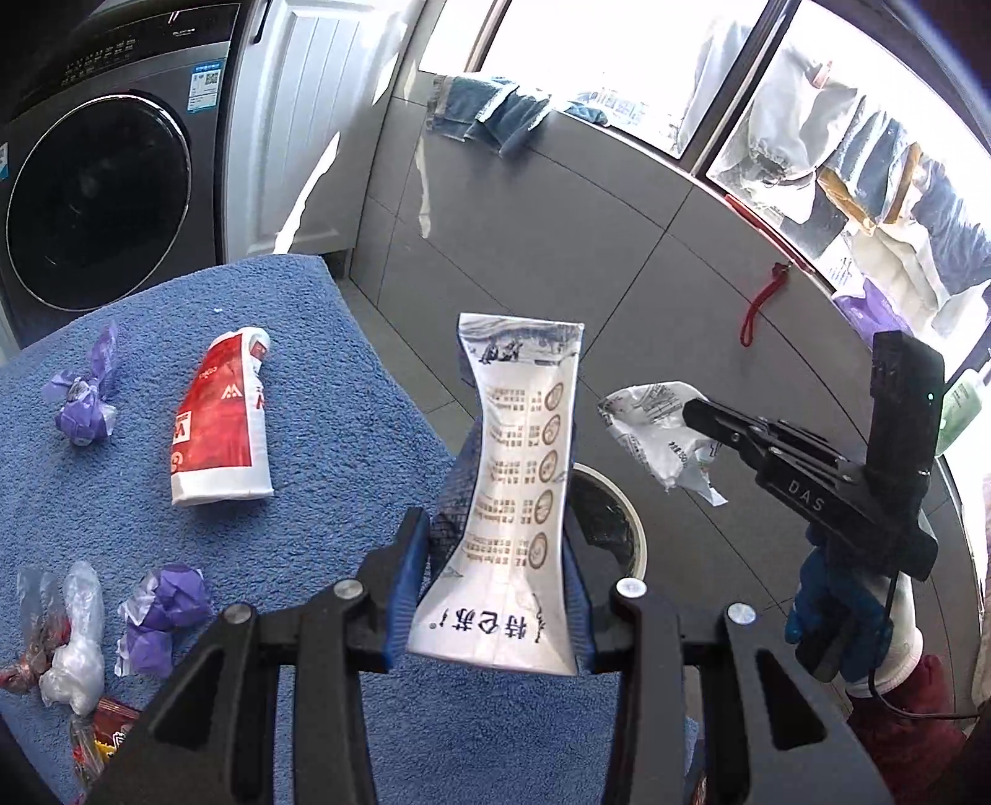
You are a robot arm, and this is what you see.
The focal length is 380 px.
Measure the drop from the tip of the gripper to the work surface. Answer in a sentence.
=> To bring its tips level with the work surface, the hand must descend 104 mm.
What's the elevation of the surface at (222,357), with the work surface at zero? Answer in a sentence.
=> Measured up from the work surface, the surface at (222,357) is at 37 mm.
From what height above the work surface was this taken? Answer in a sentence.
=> The camera is 222 mm above the work surface.
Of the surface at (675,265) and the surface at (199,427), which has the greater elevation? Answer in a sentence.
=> Of the surface at (675,265) and the surface at (199,427), the surface at (675,265) is higher.
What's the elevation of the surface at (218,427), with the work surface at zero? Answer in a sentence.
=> Measured up from the work surface, the surface at (218,427) is at 34 mm.
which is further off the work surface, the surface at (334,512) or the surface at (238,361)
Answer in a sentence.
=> The one that's higher is the surface at (238,361).
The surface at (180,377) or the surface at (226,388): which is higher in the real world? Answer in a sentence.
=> Of the surface at (180,377) and the surface at (226,388), the surface at (226,388) is higher.
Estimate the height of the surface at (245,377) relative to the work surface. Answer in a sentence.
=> The surface at (245,377) is 37 mm above the work surface.
